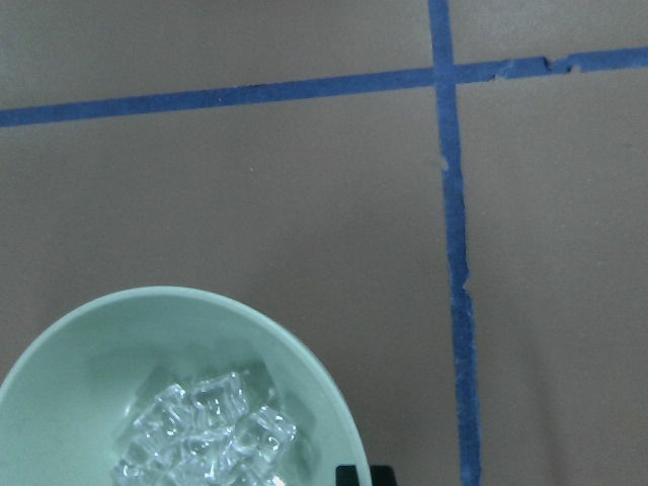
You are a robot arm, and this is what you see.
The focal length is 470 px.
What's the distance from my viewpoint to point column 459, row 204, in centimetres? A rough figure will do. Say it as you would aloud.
twenty-two centimetres
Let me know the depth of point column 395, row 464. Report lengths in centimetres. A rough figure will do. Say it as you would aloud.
twenty-one centimetres
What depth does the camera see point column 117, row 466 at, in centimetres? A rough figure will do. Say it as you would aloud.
twenty centimetres
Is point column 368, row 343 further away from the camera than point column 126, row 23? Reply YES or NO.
NO
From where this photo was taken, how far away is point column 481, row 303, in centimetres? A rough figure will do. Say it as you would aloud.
twenty-two centimetres
